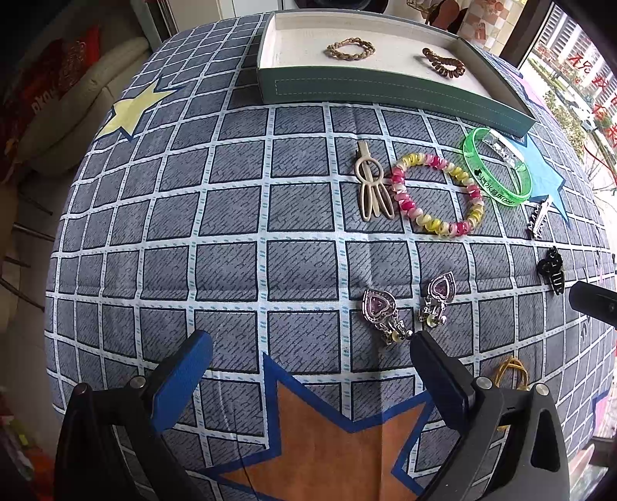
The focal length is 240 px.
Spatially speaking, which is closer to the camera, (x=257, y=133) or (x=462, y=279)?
(x=462, y=279)

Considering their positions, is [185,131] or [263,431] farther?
[185,131]

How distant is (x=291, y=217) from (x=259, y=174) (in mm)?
39

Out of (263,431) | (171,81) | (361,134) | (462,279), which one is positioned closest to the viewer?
(263,431)

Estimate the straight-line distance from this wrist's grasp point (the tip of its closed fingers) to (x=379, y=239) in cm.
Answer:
6.2

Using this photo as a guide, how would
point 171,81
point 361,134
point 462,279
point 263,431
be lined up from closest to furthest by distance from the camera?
1. point 263,431
2. point 462,279
3. point 361,134
4. point 171,81

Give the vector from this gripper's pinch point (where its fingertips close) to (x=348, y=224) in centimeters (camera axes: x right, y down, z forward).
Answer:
(2.2, -5.7, 0.3)

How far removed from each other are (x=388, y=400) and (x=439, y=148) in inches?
7.03

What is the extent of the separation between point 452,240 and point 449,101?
0.430ft

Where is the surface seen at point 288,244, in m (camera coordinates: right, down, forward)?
(-0.012, -0.011, 0.129)

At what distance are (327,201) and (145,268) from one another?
0.124 m

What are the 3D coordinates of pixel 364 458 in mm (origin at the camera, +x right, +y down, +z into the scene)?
(31, 112, 101)

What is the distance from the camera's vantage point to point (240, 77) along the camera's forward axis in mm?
174

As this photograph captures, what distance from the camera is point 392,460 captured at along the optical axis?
3.92 inches

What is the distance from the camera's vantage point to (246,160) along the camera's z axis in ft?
0.479

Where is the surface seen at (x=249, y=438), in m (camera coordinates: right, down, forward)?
(-0.034, 0.098, 0.104)

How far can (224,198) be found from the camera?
0.457 ft

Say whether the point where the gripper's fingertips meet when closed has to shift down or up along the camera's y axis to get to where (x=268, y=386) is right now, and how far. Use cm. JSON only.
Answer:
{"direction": "down", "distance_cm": 3.0}

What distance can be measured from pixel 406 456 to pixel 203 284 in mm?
160

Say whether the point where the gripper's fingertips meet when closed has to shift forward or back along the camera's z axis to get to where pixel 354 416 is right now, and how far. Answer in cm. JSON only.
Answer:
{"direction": "back", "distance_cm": 2.2}

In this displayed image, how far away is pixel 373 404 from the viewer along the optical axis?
109mm

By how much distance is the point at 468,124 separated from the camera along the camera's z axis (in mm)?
162

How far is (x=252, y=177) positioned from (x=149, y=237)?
8.0 cm

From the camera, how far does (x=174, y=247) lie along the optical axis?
130mm

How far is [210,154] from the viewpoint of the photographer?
148 millimetres

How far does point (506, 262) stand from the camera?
128 mm
